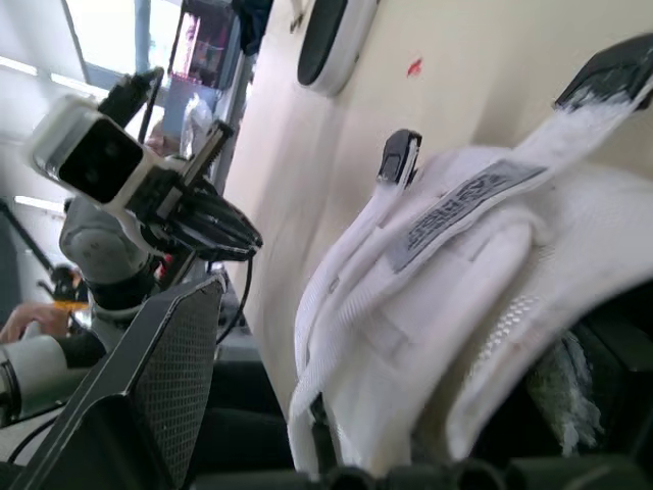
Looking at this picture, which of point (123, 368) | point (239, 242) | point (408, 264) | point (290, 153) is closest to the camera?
point (123, 368)

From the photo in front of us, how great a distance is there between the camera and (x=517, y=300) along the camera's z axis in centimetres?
7.1

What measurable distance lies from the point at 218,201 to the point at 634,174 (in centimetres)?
20.0

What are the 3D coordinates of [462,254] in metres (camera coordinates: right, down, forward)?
(0.028, 0.001, 0.081)

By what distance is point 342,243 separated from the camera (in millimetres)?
126

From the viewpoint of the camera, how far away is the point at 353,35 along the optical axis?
0.947 feet

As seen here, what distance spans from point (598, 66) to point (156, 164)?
224mm

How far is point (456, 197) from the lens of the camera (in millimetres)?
93

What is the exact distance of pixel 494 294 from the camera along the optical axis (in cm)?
7.3

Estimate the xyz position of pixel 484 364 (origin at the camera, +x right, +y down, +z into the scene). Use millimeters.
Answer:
(27, 20, 68)

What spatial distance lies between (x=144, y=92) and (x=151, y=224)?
8.0cm

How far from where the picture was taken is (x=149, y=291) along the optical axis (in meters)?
0.376

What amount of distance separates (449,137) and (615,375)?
0.473 feet

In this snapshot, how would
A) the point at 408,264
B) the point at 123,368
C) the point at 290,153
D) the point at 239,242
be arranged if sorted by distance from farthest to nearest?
the point at 290,153 > the point at 239,242 > the point at 408,264 > the point at 123,368

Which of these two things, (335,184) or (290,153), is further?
(290,153)

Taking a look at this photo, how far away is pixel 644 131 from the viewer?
0.109 m

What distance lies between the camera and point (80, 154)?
20.7cm

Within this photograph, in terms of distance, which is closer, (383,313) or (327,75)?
(383,313)

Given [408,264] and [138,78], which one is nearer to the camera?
[408,264]

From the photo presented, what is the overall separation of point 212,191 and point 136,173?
44mm

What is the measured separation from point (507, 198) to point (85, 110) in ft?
0.707

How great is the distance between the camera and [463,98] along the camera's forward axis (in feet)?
0.598

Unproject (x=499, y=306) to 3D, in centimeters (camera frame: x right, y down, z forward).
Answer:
(3.2, 1.0, 7.3)
